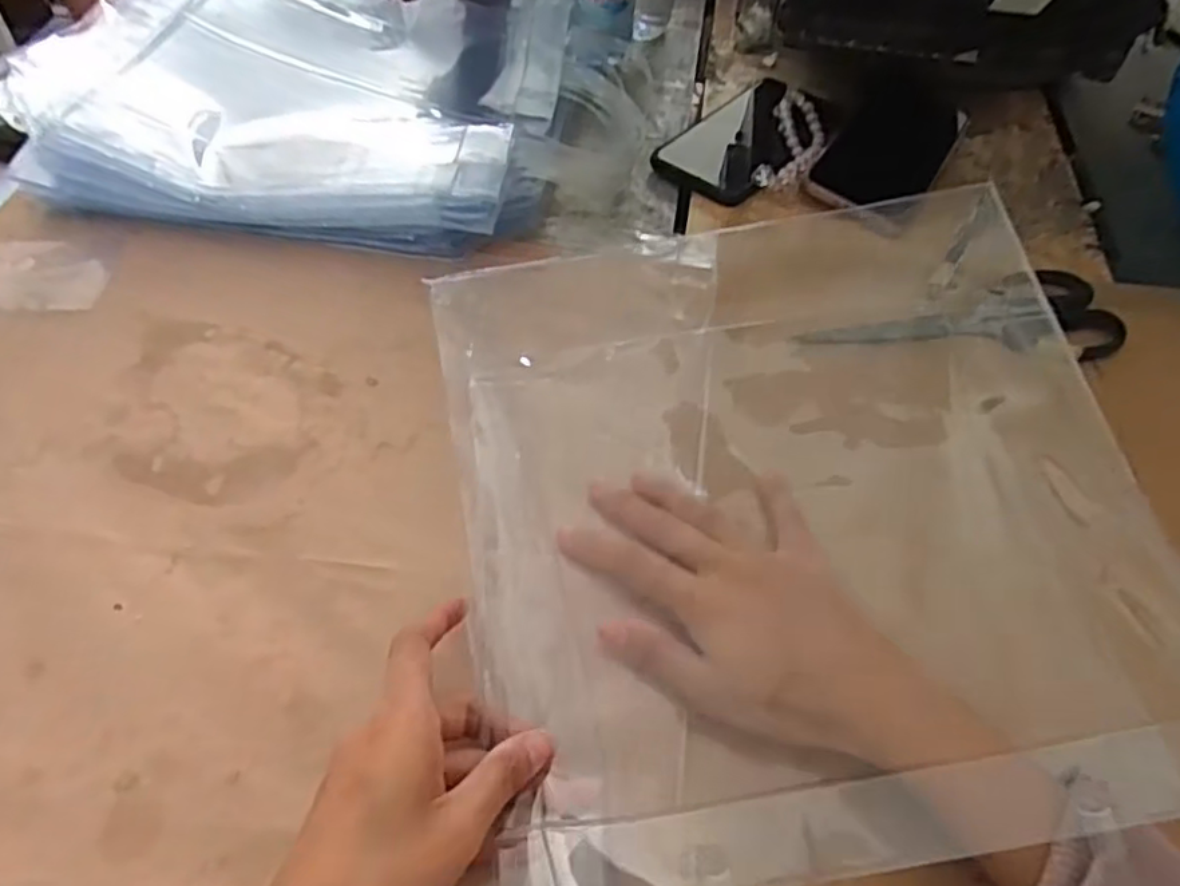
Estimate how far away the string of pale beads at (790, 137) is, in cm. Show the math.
Edges: (798, 90), (765, 189)
True size ≈ 7.6 cm
Apparent size = √((798 − 765)² + (189 − 90)²) = 104 px
Focal length ≈ 800 px
Distance = focal length × true size ÷ apparent size = 800 × 7.6 ÷ 104 = 58.5 cm
